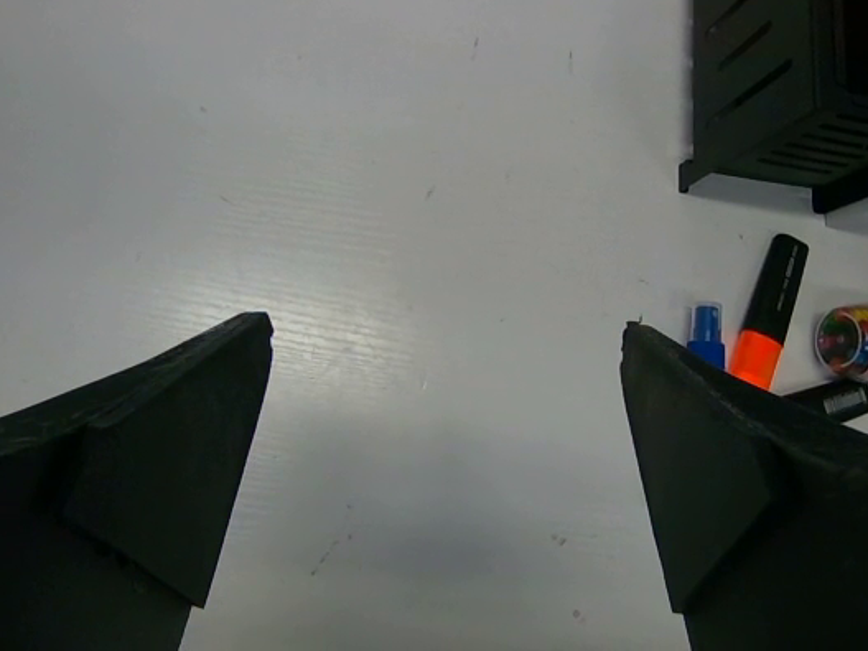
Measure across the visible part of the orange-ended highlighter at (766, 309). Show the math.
Actual size ≈ 2.6 cm
Edge pixels: (749, 304), (790, 316)
Apparent size = sqrt((790 - 749)^2 + (316 - 304)^2) = 43 px
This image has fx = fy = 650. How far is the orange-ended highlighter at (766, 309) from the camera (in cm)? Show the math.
Depth = focal length * actual size / apparent size = 650 * 2.6 / 43 = 39.3 cm
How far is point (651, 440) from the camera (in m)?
0.123
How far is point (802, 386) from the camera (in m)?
0.407
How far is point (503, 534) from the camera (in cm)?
35.7
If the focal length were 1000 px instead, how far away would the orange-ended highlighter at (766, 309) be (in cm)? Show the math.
Depth = focal length * actual size / apparent size = 1000 * 2.6 / 43 = 60.5 cm
